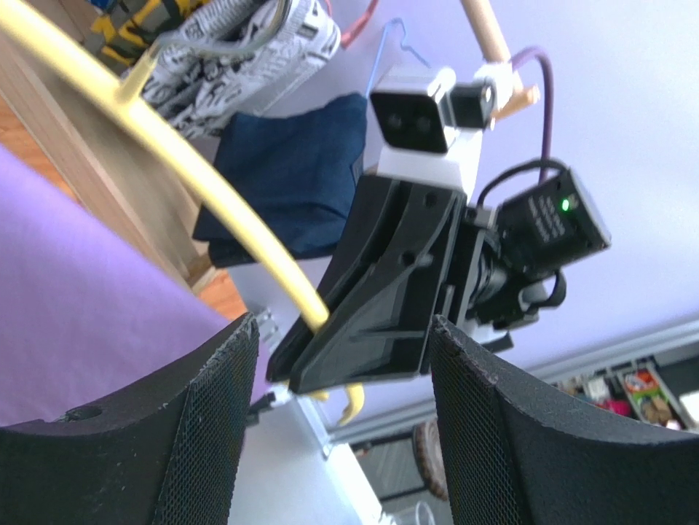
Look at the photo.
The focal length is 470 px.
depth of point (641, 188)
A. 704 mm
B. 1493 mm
A
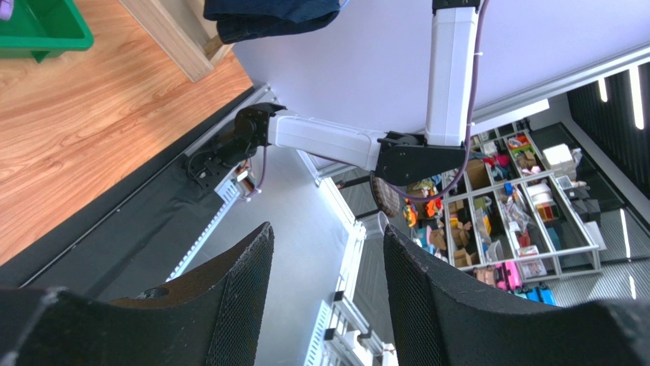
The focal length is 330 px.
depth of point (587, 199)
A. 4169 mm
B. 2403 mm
A
